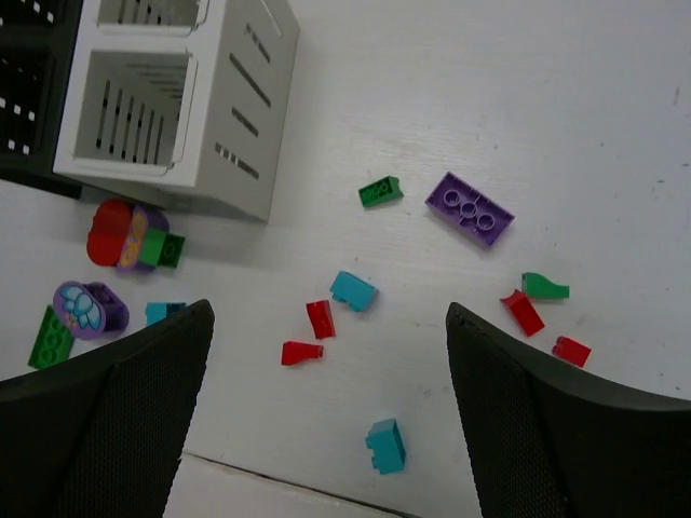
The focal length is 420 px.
Input: Filling the blank in 'the small purple studded plastic brick at (455,200) is to the ___ of the green brick at (54,342)', which word makes it false, left or right?
a) right b) left
Output: b)
Input: Which word wrongly describes where the small purple studded plastic brick at (455,200) is relative to the green brick at (54,342), right or left?
a) left b) right
Output: a)
